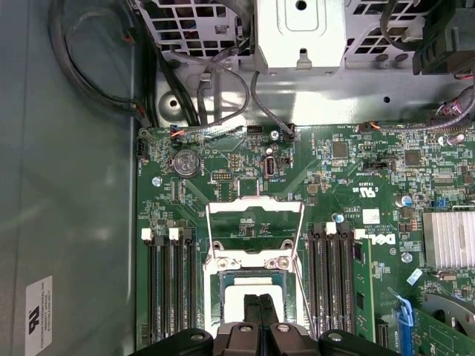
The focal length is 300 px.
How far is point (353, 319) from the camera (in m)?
0.219
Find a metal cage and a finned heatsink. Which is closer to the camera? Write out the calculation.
Metal cage: at (300, 33), depth ≈ 15.9 cm
Finned heatsink: at (449, 241), depth ≈ 21.9 cm
Comparison: 15.9 < 21.9
Answer: metal cage
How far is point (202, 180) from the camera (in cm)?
23.4
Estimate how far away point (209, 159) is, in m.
0.236
